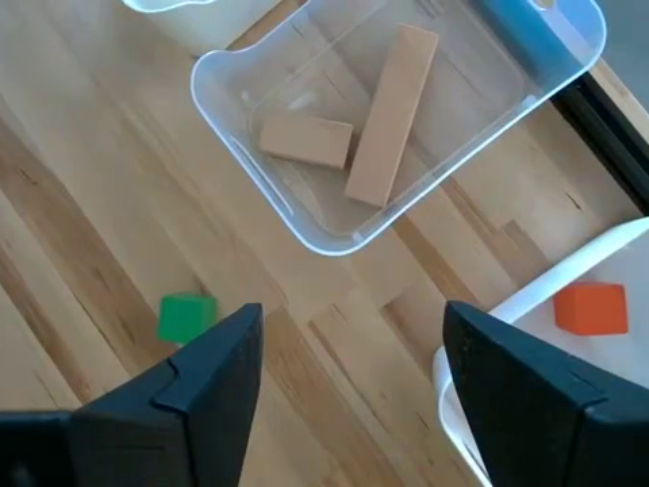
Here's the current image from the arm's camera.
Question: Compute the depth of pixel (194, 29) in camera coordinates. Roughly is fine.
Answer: 290 millimetres.

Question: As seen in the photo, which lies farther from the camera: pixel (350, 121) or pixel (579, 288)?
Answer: Pixel (350, 121).

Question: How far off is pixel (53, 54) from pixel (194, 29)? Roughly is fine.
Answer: 131 millimetres.

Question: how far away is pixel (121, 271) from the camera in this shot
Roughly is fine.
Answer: 326 millimetres.

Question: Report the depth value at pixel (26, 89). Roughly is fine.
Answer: 334 millimetres.

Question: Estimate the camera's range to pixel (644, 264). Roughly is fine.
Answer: 296 millimetres.

